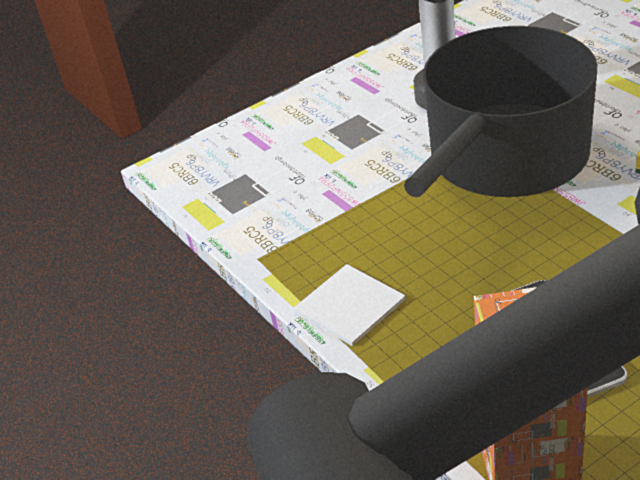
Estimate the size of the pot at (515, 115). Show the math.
Real size ≈ 19.1 cm
Endpoints: (426, 107), (592, 122)
Apparent size = √((592 - 426)² + (122 - 107)²) = 167 px
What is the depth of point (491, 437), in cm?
39.9
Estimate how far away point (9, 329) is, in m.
2.17
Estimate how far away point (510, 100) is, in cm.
128.7
